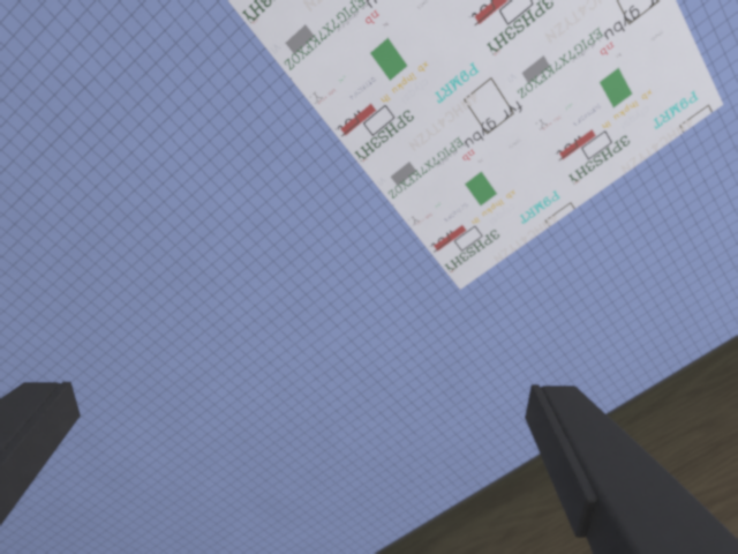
| depth at the point at (148, 203) (cm) | 34 |
| the point at (242, 404) depth from viewpoint (cm) | 41 |
| the point at (211, 510) distance to camera (cm) | 46 |
| the point at (622, 353) depth value (cm) | 41 |
| the point at (310, 208) range from camera (cm) | 35 |
| measured depth of the point at (298, 413) (cm) | 42 |
